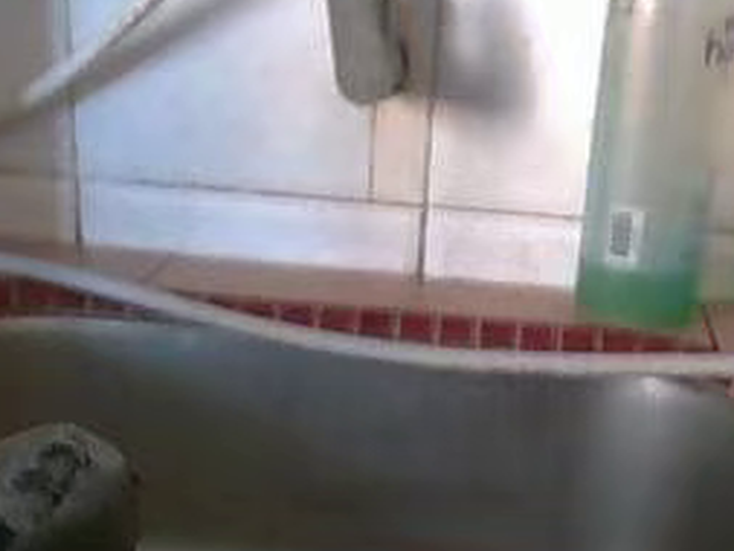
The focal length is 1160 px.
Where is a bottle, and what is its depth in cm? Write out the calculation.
Pixel: (674, 21)
Edges: (602, 80), (726, 95)
Size in the image = √((726 − 602)² + (95 − 80)²) = 125 px
True size ≈ 5.7 cm
Distance from the camera = focal length × true size / size in the image = 1160 × 5.7 / 125 = 52.9 cm
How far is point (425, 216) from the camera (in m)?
0.620
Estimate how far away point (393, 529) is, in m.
0.587
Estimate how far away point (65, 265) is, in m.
0.612
